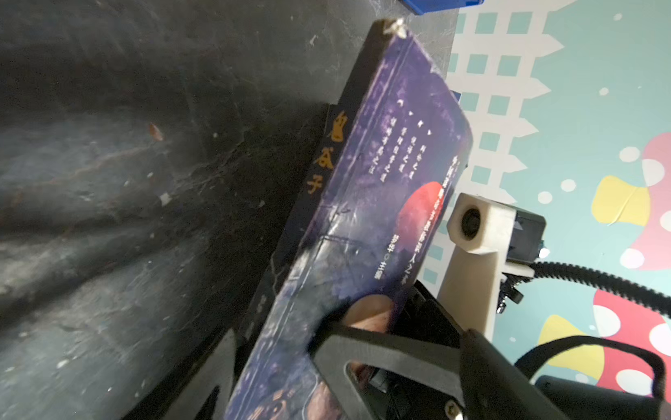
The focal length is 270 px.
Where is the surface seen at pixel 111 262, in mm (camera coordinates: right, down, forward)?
(-80, 17, 102)

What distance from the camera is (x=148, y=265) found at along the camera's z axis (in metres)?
0.114

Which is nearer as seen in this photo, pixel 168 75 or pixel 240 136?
pixel 168 75

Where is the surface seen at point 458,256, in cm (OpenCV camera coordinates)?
(8.6, 2.9, 18.8)

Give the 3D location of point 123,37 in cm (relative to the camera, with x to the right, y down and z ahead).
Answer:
(-6.7, -5.1, 8.5)

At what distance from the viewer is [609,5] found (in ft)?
1.141

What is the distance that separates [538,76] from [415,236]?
17.30 inches

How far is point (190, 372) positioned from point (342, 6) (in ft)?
0.632

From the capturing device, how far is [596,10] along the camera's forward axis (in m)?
0.356

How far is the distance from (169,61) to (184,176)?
0.134ft

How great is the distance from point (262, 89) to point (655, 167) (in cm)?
55.1

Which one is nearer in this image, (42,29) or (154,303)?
(42,29)

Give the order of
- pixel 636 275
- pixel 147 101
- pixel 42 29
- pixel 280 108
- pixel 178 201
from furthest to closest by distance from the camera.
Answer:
pixel 636 275, pixel 280 108, pixel 178 201, pixel 147 101, pixel 42 29

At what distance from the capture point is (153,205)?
0.356 ft

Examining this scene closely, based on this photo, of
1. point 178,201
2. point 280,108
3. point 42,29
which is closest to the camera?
point 42,29

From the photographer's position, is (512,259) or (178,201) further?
(512,259)

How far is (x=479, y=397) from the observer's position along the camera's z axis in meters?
0.083

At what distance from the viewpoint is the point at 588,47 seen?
1.219 ft

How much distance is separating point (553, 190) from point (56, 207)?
57.9cm

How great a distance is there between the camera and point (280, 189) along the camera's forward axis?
169 mm

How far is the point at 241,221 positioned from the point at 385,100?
3.78 inches

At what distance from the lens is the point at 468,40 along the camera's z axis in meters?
0.448

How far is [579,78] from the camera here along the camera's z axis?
1.270 ft
